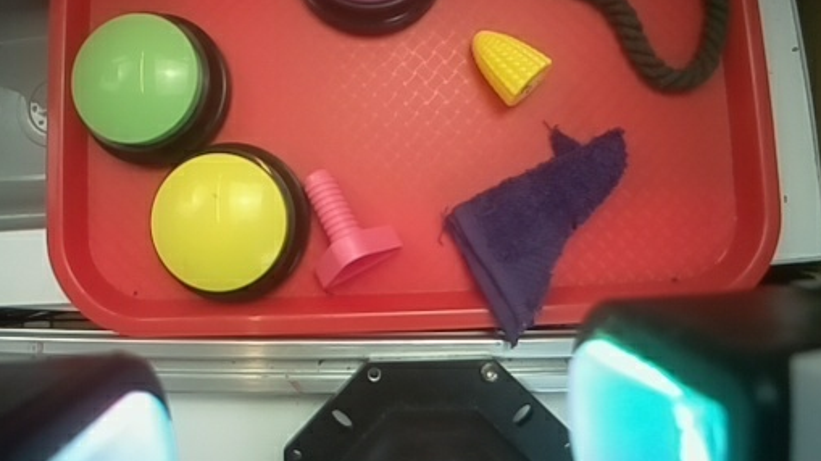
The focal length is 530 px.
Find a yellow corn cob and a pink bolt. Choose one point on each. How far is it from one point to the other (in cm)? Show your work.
Yellow corn cob: pixel (512, 65), depth ≈ 27.2 cm
Pink bolt: pixel (347, 236), depth ≈ 26.1 cm
Offset in the image plane ≈ 12.1 cm
Depth offset = 27.2 − 26.1 = 1.1 cm
Total distance = √(offset in the image plane² + depth offset²) = √(12.1² + 1.1²) = 12.1 cm
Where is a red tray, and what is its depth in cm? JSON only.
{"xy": [728, 42], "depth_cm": 29.7}
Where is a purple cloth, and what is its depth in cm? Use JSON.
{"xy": [541, 223], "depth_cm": 28.1}
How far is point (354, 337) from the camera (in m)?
0.290
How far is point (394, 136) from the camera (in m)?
0.297
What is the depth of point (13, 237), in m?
0.301
